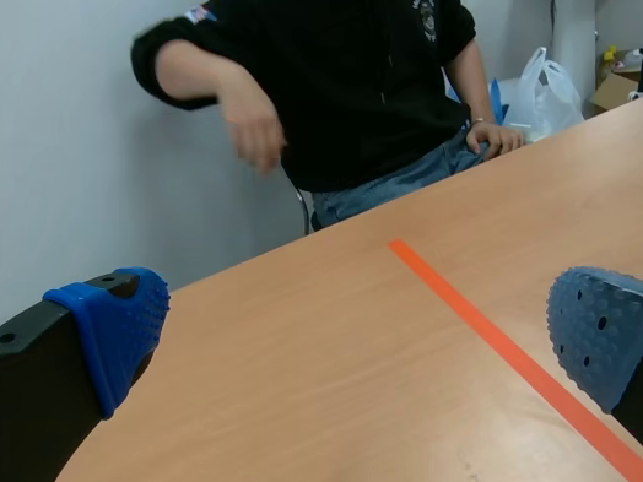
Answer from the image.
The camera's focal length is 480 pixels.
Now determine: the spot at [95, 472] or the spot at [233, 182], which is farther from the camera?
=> That's the spot at [233, 182].
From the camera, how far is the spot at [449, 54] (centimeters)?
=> Looks like 109.3 cm.
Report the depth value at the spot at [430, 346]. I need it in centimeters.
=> The depth is 45.1 cm.
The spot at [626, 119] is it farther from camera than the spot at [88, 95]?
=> No.
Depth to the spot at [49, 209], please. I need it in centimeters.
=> Estimated at 84.9 cm.
